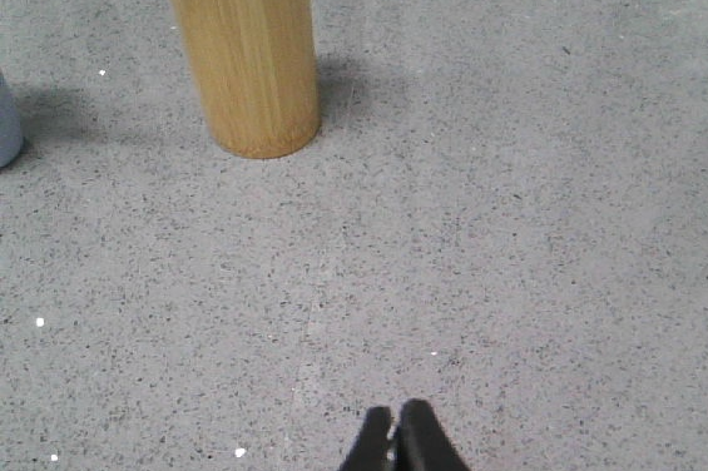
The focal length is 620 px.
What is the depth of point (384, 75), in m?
0.48
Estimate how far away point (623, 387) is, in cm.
32.9
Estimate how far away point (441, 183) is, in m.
0.41
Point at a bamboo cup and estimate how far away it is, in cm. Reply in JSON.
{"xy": [248, 45], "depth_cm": 34.7}
